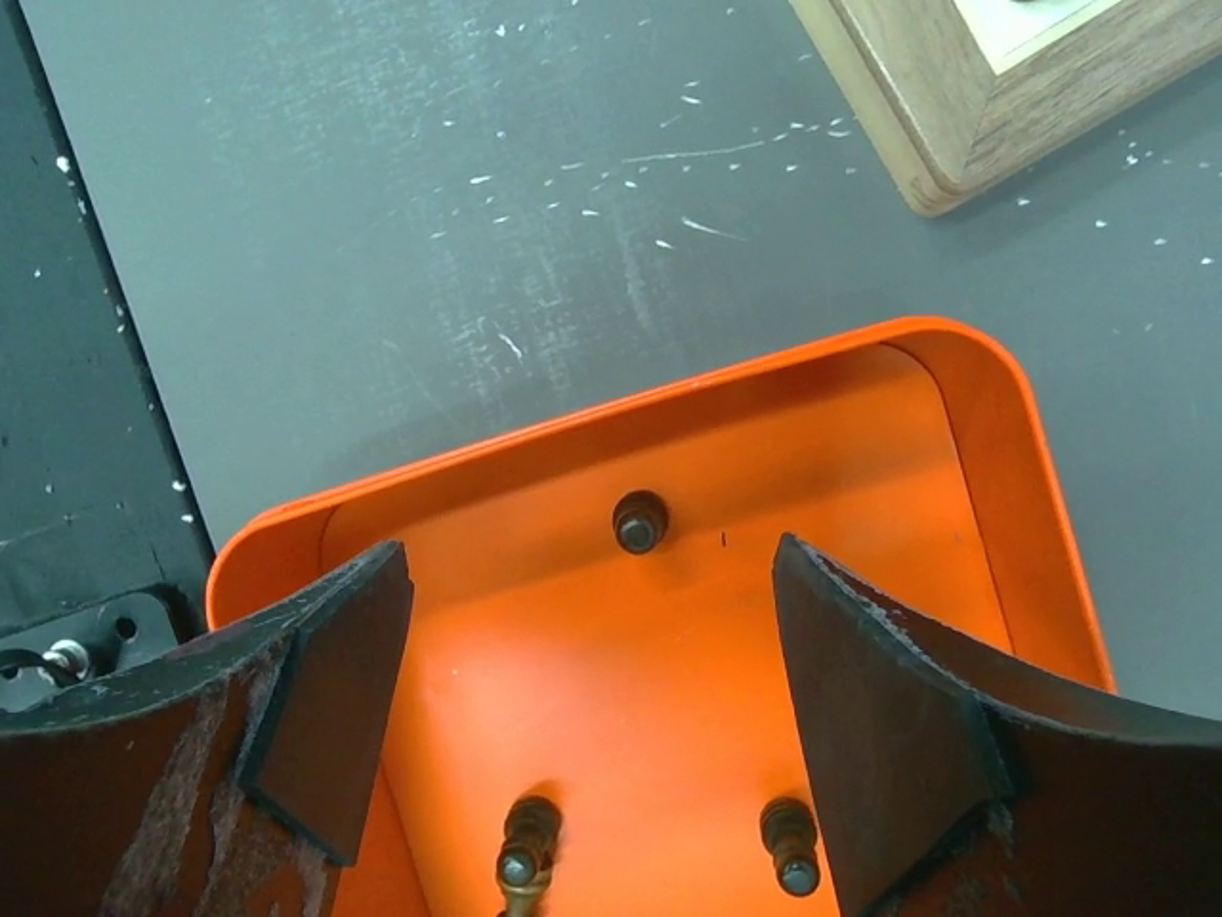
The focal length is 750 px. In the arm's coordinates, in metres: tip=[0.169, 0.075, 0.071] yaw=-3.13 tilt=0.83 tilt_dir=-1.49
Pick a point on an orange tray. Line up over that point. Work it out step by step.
Orange tray: at (587, 673)
Spot straight below the gripper: (606, 537)
Gap right in the image: about -0.006 m
Gap up in the image: about -0.043 m
Image right, in the arm's axes = (cos(yaw), sin(yaw)) = (cos(-3.13), sin(-3.13)) = (-1.000, -0.012)
Image up, in the arm's axes = (-sin(yaw), cos(yaw)) = (0.012, -1.000)
Move = gap right * image right + gap up * image up = -0.006 * (-1.000, -0.012) + (-0.043) * (0.012, -1.000) = (0.005, 0.043) m
Target = tip + move = (0.169, 0.075) + (0.005, 0.043) = (0.174, 0.118) m
Distance to move = sqrt(0.005^2 + 0.043^2) = 0.043 m
Lined up before moving (within 0.02 m)? 0.043 >= 0.02, so no
